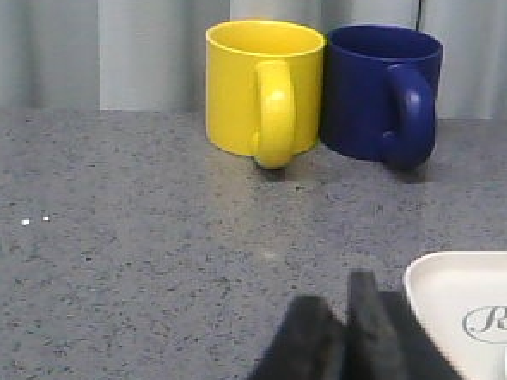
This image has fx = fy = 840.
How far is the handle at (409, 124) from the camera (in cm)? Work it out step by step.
True span ≈ 7.2 cm
Opposite edges: (406, 169), (413, 68)
Span in the image = √((413 - 406)² + (169 - 68)²) = 101 px
Depth = focal length · true span / span in the image = 840 · 7.2 / 101 = 59.9 cm
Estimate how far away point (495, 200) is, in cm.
58.5
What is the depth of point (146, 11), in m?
0.66
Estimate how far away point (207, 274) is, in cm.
47.5
